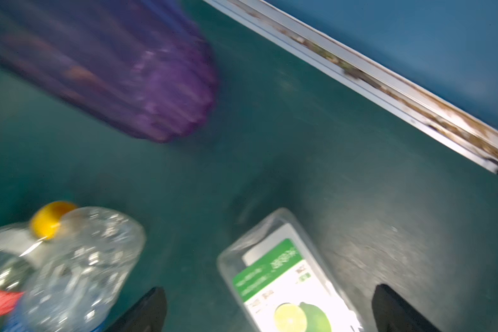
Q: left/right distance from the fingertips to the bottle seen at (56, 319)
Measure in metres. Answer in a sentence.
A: The lateral offset of the bottle seen at (56, 319) from the gripper fingertips is 0.151 metres left.
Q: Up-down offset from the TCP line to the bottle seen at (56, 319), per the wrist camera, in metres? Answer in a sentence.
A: In the gripper's frame, the bottle seen at (56, 319) sits relative to its pointing line, up or down, at 0.072 metres down.
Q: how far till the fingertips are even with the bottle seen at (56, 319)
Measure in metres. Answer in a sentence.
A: The remaining forward travel before the fingers are even with the bottle seen at (56, 319) is 0.036 metres.
